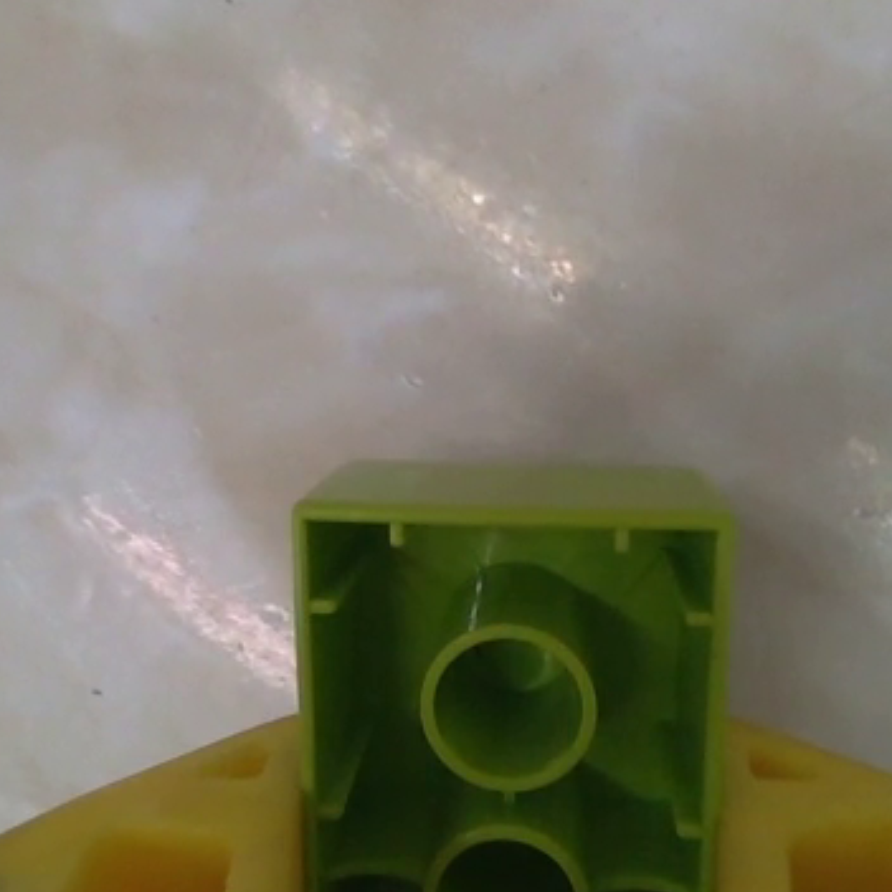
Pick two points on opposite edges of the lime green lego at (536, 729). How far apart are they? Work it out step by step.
True size ≈ 3.1 cm
Edge pixels: (307, 729), (723, 729)
Size in pixels = 723 − 307 = 416 px
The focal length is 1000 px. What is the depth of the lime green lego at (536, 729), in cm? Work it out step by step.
Depth = focal length × true size ÷ size in pixels = 1000 × 3.1 ÷ 416 = 7.5 cm
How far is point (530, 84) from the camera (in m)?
0.11
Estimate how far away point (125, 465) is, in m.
0.12
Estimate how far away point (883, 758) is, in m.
0.10
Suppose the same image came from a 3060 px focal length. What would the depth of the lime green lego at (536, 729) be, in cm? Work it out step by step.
Depth = focal length × true size ÷ size in pixels = 3060 × 3.1 ÷ 416 = 22.8 cm
